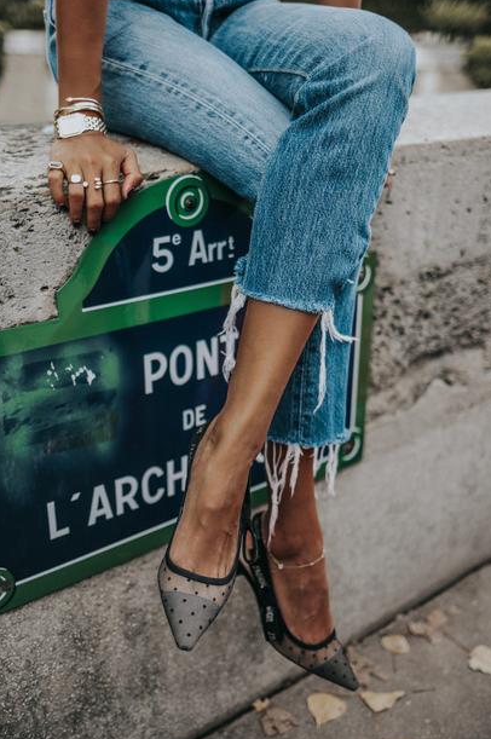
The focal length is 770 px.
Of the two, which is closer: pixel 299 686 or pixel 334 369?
pixel 334 369

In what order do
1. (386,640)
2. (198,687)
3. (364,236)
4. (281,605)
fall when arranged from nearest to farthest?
(364,236) → (281,605) → (198,687) → (386,640)

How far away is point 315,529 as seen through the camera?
1.62m

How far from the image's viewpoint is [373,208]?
52.6 inches

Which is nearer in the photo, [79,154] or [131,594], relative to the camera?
[79,154]

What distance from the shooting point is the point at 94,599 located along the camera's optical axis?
1.68m

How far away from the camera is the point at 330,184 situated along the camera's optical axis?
126 centimetres

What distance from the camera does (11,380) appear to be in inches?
53.7

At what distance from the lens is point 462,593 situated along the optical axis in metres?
2.59

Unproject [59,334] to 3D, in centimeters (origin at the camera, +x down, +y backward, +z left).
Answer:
(-6, -140, 34)

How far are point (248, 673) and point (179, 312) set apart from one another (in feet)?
3.48

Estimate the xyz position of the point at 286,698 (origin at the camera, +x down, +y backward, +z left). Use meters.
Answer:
(0.90, -2.15, -0.11)

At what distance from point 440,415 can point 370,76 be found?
124 centimetres

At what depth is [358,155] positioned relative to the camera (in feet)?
4.21

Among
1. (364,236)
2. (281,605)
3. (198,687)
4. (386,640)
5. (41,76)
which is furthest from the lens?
(41,76)

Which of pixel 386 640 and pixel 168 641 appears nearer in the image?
pixel 168 641

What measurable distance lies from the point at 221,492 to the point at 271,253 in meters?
0.41

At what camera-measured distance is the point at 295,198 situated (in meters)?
1.26

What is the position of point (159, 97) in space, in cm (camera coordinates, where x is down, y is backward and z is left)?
(-51, -145, 16)

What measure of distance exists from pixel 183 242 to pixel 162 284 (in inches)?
3.7

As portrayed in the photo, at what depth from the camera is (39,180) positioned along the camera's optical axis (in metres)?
1.36

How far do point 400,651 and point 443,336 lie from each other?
3.12 feet

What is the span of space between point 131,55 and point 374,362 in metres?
1.00
